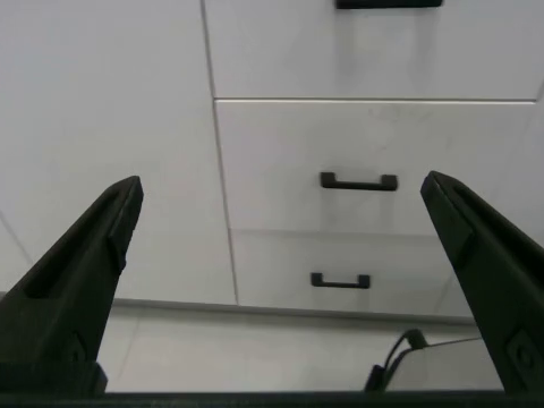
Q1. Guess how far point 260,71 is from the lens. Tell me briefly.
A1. Roughly 0.429 m from the viewpoint.

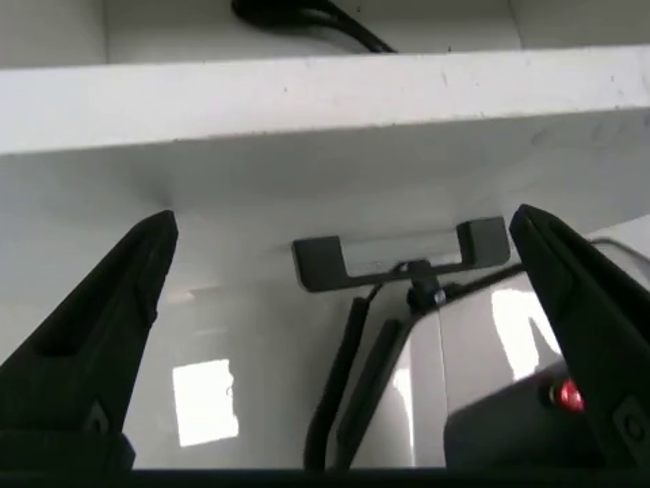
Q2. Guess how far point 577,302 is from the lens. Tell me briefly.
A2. Roughly 0.097 m from the viewpoint.

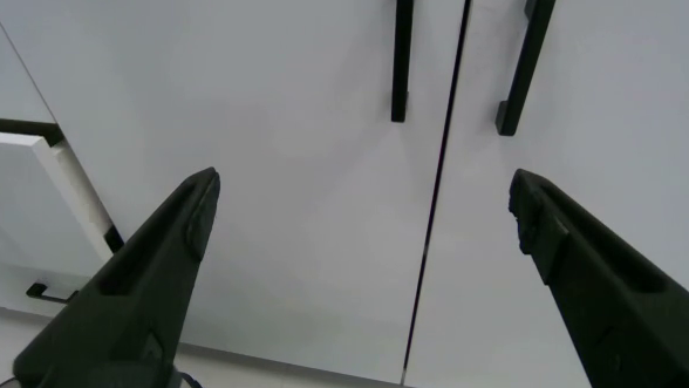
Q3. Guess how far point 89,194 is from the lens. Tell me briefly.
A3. Roughly 0.483 m from the viewpoint.

